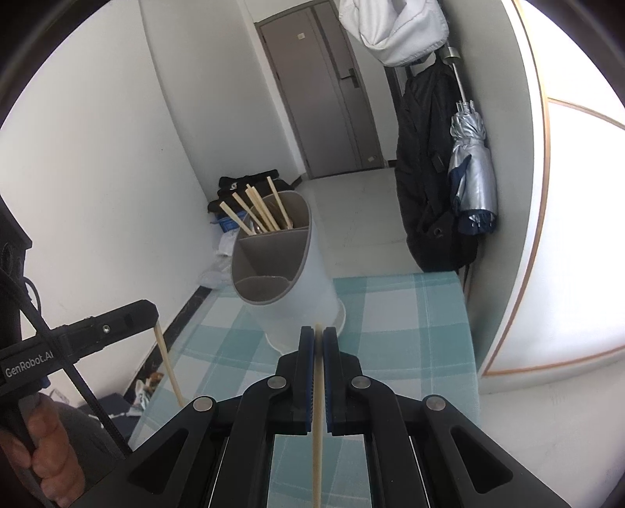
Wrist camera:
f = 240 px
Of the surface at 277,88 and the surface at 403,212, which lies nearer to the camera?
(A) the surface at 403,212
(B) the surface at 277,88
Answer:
A
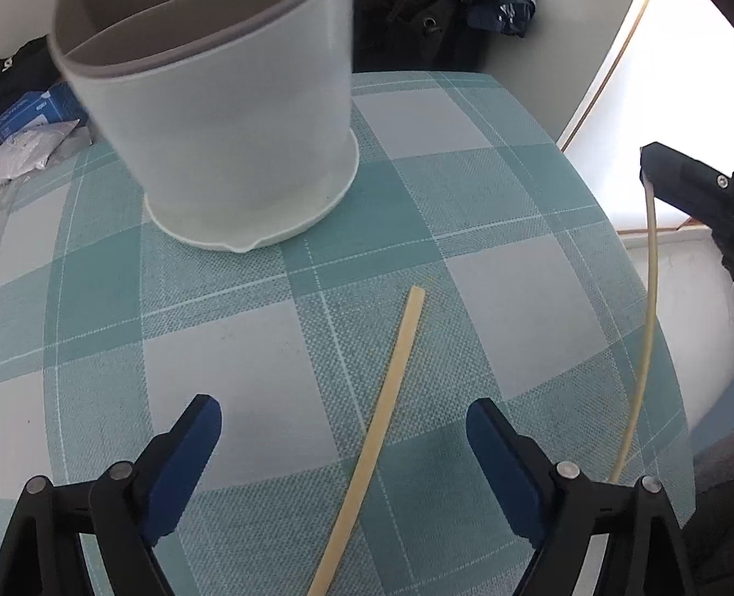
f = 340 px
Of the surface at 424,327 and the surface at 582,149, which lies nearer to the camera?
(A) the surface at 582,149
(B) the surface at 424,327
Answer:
B
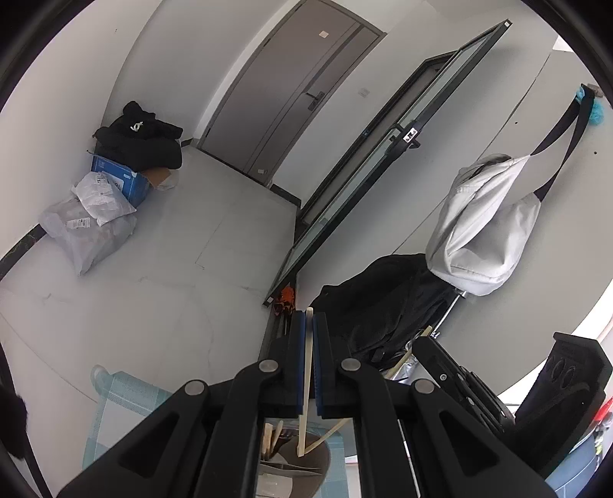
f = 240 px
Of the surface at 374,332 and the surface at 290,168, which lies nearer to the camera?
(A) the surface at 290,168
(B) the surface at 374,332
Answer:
B
